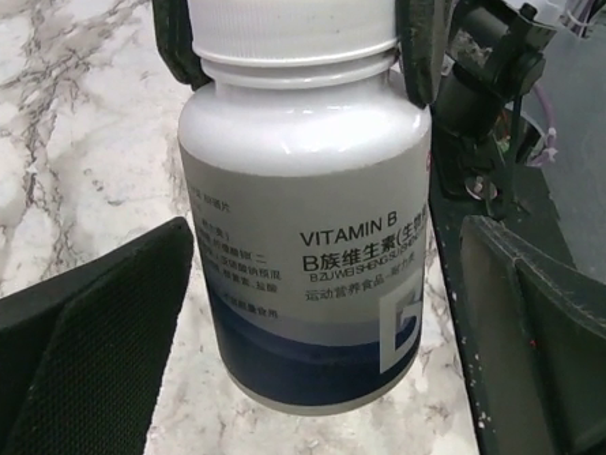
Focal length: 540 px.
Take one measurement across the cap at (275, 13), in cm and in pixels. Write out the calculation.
Actual span ≈ 3.4 cm
Edge pixels: (191, 18), (393, 8)
Span in pixels = √((393 − 191)² + (18 − 8)²) = 202 px
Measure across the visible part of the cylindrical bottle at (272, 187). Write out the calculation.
Actual span ≈ 4.5 cm
Edge pixels: (188, 187), (426, 187)
Span in pixels = 426 − 188 = 238 px
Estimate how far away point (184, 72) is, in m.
0.107
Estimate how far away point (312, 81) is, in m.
0.086
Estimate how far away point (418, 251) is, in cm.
11.1
